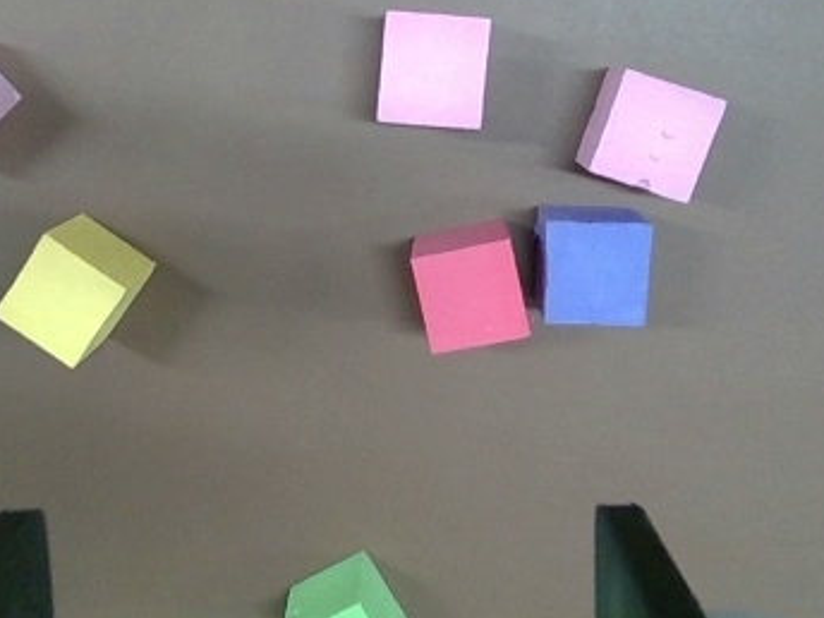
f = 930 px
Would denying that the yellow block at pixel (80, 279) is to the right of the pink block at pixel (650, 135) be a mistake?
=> No
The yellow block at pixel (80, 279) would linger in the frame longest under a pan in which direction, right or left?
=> Left
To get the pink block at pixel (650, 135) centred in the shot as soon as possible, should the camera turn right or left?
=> Right
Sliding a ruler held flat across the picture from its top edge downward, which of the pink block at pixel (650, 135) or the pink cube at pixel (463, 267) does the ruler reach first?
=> The pink block
